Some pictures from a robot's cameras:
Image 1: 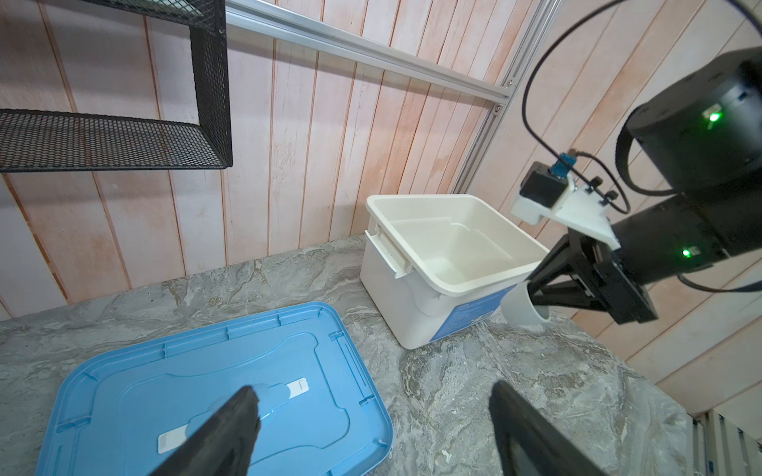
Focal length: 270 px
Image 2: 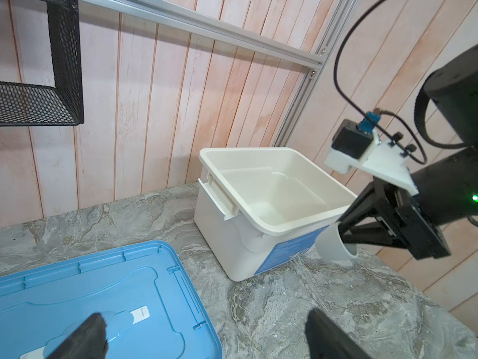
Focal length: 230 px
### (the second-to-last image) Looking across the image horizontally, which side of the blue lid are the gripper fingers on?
right

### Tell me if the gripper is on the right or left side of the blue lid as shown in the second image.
right

